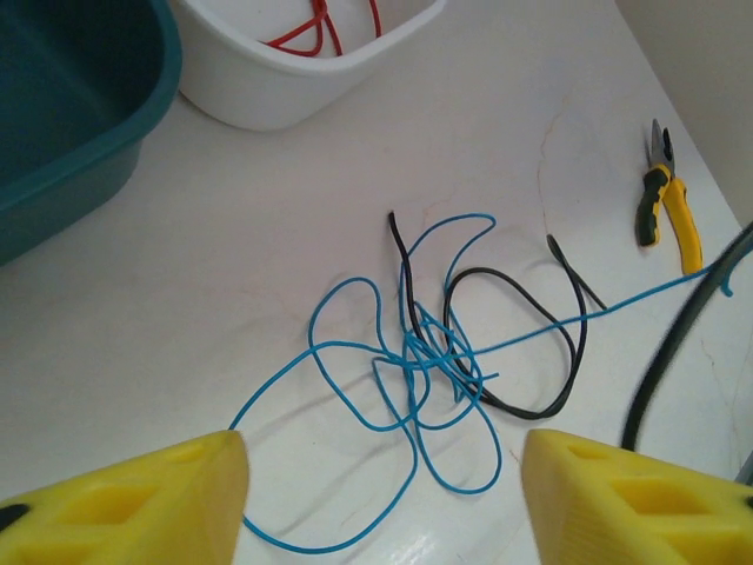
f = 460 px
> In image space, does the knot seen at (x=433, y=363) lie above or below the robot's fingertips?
Above.
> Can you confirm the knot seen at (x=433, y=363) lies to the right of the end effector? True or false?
True.
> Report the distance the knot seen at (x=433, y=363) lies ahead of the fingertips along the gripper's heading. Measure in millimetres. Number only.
127
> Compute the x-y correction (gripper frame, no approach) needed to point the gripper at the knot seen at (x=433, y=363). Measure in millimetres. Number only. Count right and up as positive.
26, -68
